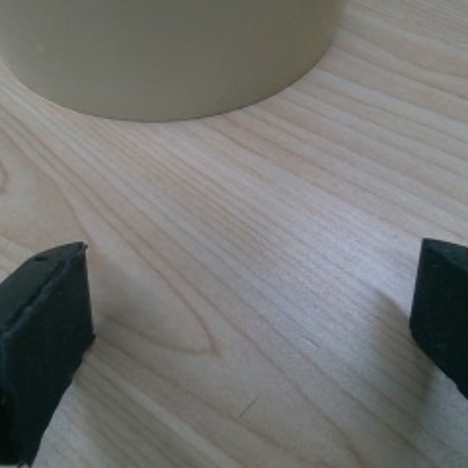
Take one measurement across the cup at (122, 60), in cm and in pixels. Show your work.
True span ≈ 10.3 cm
Opposite edges: (4, 60), (318, 60)
Apparent span = 318 - 4 = 314 px
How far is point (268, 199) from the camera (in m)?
0.120
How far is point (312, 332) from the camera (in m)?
0.101
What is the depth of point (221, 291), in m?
0.106
